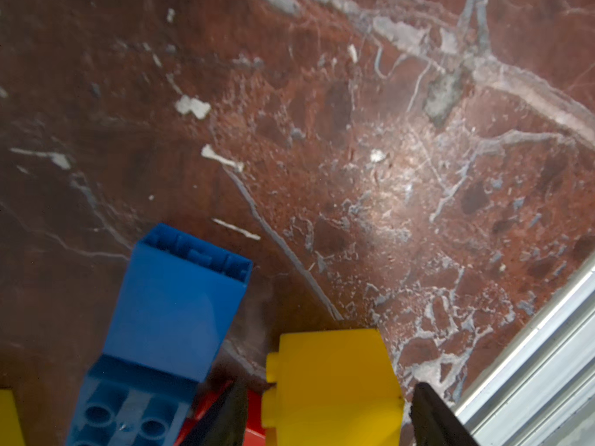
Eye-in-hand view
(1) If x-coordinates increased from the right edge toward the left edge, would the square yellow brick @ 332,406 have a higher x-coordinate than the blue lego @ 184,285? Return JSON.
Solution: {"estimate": "no"}
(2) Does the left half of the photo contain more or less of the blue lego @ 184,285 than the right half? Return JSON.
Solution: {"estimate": "more"}
